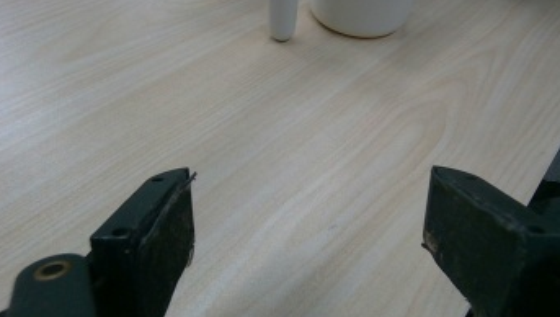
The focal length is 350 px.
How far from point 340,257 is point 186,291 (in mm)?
60

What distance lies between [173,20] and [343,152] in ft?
0.513

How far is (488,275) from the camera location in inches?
2.82

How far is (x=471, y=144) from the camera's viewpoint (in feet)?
0.604

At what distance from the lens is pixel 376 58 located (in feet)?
0.753

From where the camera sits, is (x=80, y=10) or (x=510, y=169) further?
(x=80, y=10)

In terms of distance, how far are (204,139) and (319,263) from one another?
0.269 ft

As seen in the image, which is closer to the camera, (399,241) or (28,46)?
(399,241)

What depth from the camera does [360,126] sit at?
18.7cm

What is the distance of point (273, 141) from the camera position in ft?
0.583

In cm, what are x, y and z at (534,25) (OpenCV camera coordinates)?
(19.6, -10.2, 27.0)

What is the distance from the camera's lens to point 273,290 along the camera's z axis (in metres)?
0.130

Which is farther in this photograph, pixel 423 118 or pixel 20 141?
pixel 423 118

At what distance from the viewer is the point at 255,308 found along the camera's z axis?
12.5cm

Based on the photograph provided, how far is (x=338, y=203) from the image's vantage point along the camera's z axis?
0.156m

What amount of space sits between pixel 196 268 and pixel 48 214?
0.218 feet

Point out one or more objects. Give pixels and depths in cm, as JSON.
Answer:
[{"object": "white handle", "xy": [283, 4], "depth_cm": 21.3}]

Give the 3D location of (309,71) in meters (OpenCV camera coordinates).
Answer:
(0.018, -0.053, 0.216)
